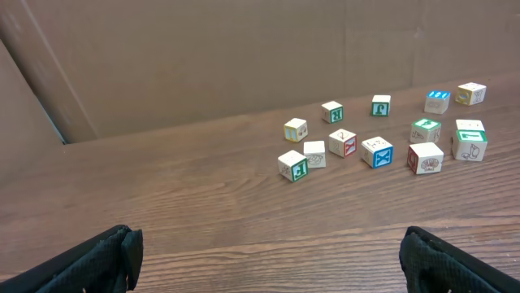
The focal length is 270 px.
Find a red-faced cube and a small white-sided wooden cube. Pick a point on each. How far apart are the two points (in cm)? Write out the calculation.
Red-faced cube: pixel (342, 138), depth: about 40.0 cm
Small white-sided wooden cube: pixel (425, 153), depth: about 33.7 cm
Offset across the image: about 9.0 cm
Depth offset = 40.0 - 33.7 = 6.3 cm
Distance = sqrt(offset across the image^2 + depth offset^2) = sqrt(9.0^2 + 6.3^2) = 11.0 cm
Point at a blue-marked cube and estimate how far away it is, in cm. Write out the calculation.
Location: (378, 149)
Opposite edges: (374, 137), (381, 166)
Size in the image = sqrt((381 - 374)^2 + (166 - 137)^2) = 30 px
Physical size: about 4.2 cm
Depth = focal length * physical size / size in the image = 270 * 4.2 / 30 = 37.8 cm
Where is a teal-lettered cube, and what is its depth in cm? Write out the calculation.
Location: (379, 111)
Opposite edges: (380, 115), (381, 95)
Size in the image = sqrt((381 - 380)^2 + (115 - 95)^2) = 20 px
Physical size: about 3.8 cm
Depth = focal length * physical size / size in the image = 270 * 3.8 / 20 = 51.3 cm
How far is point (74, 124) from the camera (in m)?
0.706
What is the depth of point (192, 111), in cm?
65.9
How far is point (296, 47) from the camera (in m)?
0.563
